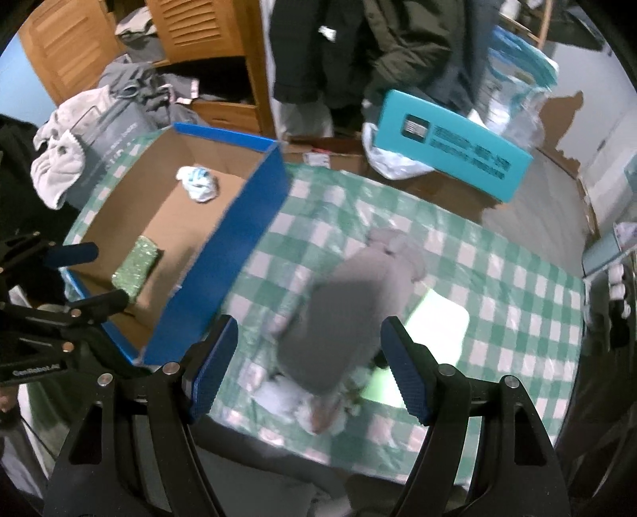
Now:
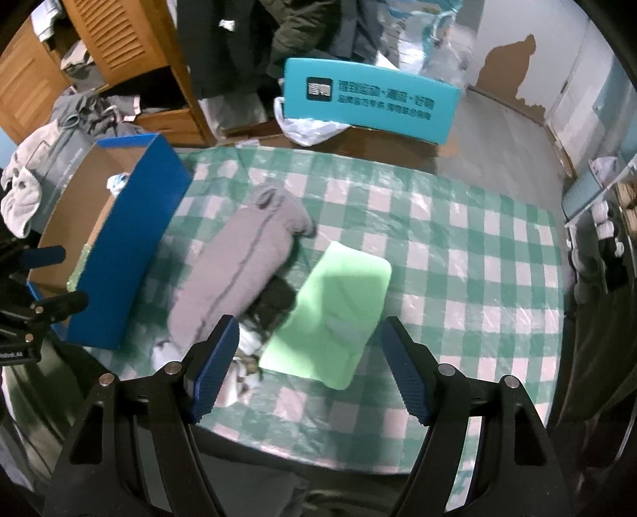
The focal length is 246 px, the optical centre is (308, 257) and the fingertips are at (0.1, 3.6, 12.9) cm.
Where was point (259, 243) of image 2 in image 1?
[387, 288]
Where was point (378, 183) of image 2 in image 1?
[467, 240]
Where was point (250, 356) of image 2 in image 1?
[359, 389]
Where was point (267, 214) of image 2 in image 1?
[394, 261]
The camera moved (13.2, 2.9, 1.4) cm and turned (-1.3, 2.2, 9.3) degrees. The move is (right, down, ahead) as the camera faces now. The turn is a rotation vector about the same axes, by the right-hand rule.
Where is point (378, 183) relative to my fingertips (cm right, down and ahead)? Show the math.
In image 1: (467, 240)
Lens distortion: too large to triangulate
Depth ≈ 32.1 cm
Right of the camera ≈ 9.8 cm
Down from the camera ≈ -10.3 cm
Offset = (right, down, depth) − fingertips = (9.8, -10.3, 32.1) − (0.1, 3.6, 12.9) = (9.7, -13.9, 19.2) cm
Is that point where the fingertips would close? no
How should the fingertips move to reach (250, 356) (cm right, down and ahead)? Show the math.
In image 1: (359, 389)
Lens distortion: too large to triangulate
Depth ≈ 25.8 cm
Right of the camera ≈ -6.6 cm
Down from the camera ≈ 11.3 cm
Offset = (right, down, depth) − fingertips = (-6.6, 11.3, 25.8) − (0.1, 3.6, 12.9) = (-6.7, 7.7, 12.9) cm
Is that point where the fingertips would close? no
